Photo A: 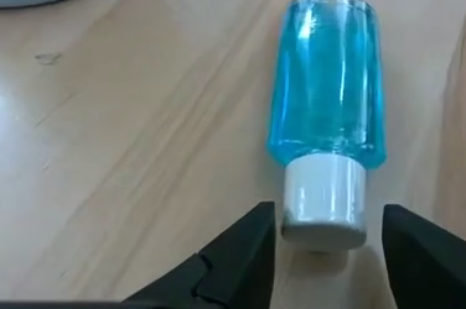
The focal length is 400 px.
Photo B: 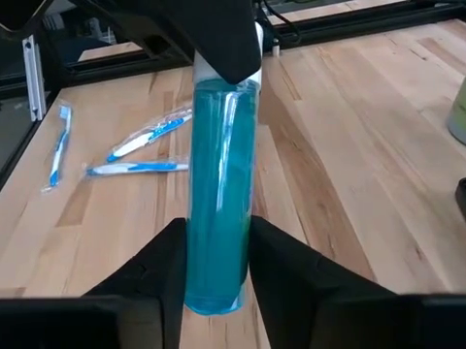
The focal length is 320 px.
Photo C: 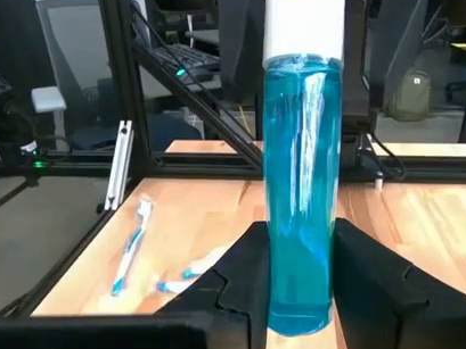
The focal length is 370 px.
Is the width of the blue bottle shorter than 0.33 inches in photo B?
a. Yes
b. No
b
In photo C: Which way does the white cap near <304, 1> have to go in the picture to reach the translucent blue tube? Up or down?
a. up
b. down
b
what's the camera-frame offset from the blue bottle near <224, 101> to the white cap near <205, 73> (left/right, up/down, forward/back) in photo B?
0.2 inches left, 0.4 inches up and 0.1 inches forward.
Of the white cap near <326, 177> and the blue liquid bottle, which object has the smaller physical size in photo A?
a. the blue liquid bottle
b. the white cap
b
